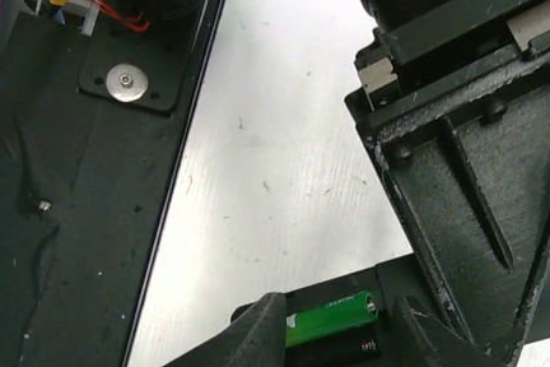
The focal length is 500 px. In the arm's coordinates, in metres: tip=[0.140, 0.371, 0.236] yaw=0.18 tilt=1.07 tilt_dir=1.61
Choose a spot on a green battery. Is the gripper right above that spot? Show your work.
Green battery: at (354, 311)
Where the gripper would land: (329, 310)
Offset right in the image ≈ 0.007 m
Offset up in the image ≈ 0.000 m
Image right, in the arm's axes = (cos(yaw), sin(yaw)) = (cos(0.18), sin(0.18)) = (0.984, 0.179)
Image up, in the arm's axes = (-sin(yaw), cos(yaw)) = (-0.179, 0.984)
Move = offset right · image right + offset up · image up = 0.007 · (0.984, 0.179) + 0.000 · (-0.179, 0.984) = (0.007, 0.001) m
Target = tip + move = (0.140, 0.371) + (0.007, 0.001) = (0.147, 0.372) m
Length of the move = √(0.007² + 0.001²) = 0.007 m
Lined up (within 0.02 m)? 0.007 < 0.02, so yes
